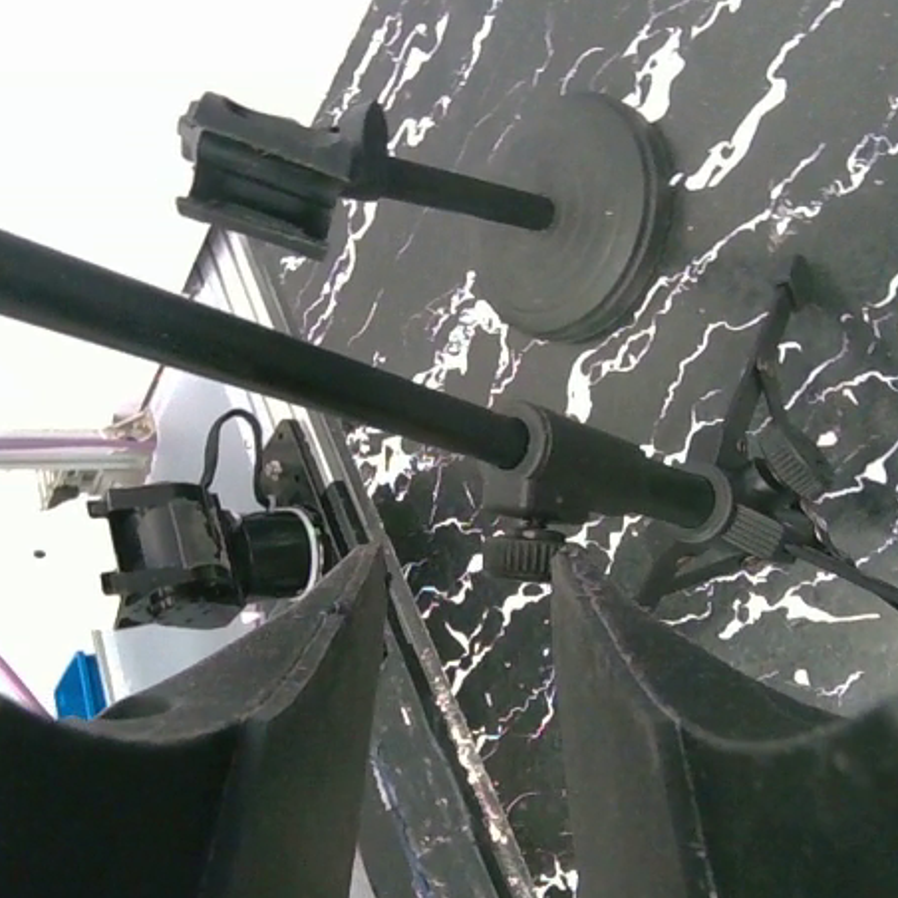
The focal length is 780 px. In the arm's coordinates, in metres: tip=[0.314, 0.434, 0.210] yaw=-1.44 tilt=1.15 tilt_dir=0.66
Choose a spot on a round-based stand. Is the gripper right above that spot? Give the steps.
Round-based stand: pixel (585, 195)
Going straight down, the gripper lands at: (871, 534)
Offset right in the image ≈ -0.109 m
Offset up in the image ≈ 0.147 m
Image right, in the arm's axes = (cos(yaw), sin(yaw)) = (cos(-1.44), sin(-1.44)) = (0.130, -0.991)
Image up, in the arm's axes = (-sin(yaw), cos(yaw)) = (0.991, 0.130)
Move = offset right × image right + offset up × image up = -0.109 × (0.130, -0.991) + 0.147 × (0.991, 0.130) = (0.132, 0.127) m
Goal = tip + move = (0.314, 0.434) + (0.132, 0.127) = (0.446, 0.561) m
Length of the move = √(0.132² + 0.127²) = 0.183 m
Lined up (within 0.02 m)? 0.183 ≥ 0.02, so no
